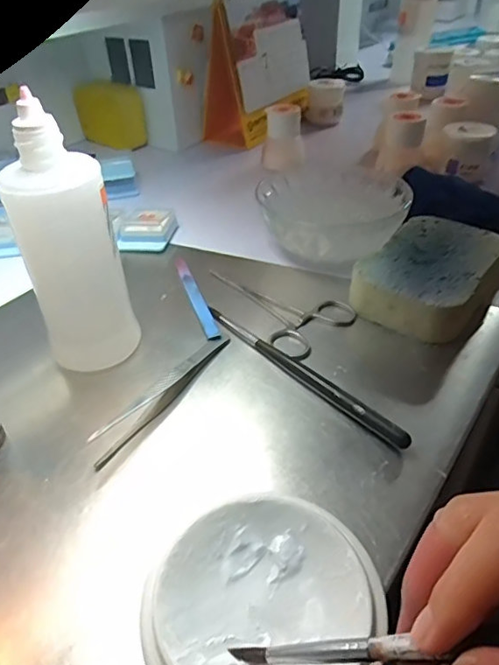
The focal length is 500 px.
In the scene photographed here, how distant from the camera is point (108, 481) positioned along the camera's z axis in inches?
10.09

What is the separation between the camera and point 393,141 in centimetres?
52.0

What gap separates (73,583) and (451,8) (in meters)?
1.49

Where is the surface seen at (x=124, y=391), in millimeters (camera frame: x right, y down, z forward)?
(-76, 36, 304)

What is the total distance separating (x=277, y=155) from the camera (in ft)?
1.91

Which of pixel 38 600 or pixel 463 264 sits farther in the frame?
pixel 463 264

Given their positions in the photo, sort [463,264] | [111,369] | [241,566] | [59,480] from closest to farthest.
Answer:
[241,566], [59,480], [111,369], [463,264]

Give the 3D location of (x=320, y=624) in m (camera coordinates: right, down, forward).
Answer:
(0.026, 0.108, 0.188)

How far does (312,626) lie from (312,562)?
0.078 feet

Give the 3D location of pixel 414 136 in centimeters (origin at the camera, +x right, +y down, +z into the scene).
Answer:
(16.5, -19.8, 50.7)

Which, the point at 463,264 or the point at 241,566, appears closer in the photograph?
the point at 241,566

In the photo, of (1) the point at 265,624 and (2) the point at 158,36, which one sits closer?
(1) the point at 265,624

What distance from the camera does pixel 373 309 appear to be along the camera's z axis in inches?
13.66

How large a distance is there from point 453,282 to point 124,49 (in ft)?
1.69

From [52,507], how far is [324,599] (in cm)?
13.6

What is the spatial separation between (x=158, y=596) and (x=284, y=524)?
0.193ft

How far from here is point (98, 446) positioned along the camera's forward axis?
0.27 m

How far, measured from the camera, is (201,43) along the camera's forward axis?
59.5 centimetres

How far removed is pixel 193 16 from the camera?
57.4 cm

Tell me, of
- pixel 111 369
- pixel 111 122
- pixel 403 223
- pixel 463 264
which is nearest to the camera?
pixel 111 369

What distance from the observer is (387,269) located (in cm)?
35.0

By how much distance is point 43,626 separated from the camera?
20.1 centimetres

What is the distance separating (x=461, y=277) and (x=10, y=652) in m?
0.32
